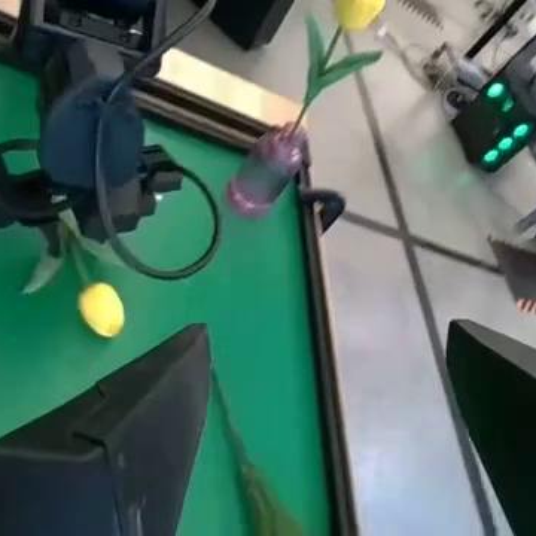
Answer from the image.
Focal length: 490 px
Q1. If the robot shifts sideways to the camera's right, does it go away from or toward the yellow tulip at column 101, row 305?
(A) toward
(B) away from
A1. (B)

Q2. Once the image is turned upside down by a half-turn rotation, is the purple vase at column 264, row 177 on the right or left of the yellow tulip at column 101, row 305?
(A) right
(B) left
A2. (B)

